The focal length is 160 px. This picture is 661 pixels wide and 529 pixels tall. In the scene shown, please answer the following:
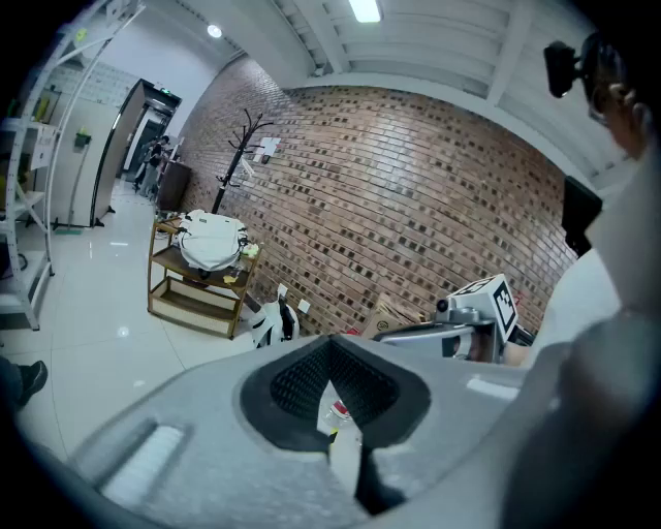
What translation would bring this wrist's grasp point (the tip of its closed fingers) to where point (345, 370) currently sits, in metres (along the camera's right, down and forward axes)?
(0.002, 0.016, -0.022)

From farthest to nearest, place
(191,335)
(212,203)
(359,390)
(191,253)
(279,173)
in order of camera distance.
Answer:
1. (212,203)
2. (279,173)
3. (191,335)
4. (191,253)
5. (359,390)

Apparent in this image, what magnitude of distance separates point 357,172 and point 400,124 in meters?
0.550

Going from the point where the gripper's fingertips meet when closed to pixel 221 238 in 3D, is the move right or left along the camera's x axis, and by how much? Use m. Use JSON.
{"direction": "left", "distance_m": 0.607}

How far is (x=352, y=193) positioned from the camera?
1077mm

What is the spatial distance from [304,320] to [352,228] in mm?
826

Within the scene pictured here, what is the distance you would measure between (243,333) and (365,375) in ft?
4.448

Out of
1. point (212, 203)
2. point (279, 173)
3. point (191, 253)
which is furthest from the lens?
point (212, 203)

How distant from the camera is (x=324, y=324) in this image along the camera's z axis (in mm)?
1166

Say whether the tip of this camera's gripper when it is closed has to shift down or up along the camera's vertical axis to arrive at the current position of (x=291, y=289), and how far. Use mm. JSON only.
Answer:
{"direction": "down", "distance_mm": 177}

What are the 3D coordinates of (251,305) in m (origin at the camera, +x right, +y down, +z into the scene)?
(-0.781, 0.431, 1.437)

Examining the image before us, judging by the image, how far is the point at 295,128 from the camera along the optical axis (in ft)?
4.145

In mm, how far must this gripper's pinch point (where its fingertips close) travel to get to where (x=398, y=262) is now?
970

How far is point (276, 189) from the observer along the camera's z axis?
133.4cm

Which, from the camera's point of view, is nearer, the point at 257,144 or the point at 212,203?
the point at 257,144

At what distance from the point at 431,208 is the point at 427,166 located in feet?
1.012

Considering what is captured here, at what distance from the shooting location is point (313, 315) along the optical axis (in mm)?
1201

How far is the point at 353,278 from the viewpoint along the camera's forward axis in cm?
108.3

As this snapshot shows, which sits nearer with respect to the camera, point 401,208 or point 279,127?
point 401,208

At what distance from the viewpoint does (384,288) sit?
1.006m

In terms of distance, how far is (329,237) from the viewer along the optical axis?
114.5 centimetres

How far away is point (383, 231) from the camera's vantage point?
1005 mm

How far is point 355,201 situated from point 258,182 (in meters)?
1.057

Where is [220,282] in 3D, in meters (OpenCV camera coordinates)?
(-0.644, 0.120, 0.809)

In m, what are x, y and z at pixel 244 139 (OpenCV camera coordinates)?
(-0.758, -1.089, 1.072)

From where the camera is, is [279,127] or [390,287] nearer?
[390,287]

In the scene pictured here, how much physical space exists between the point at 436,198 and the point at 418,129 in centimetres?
59.3
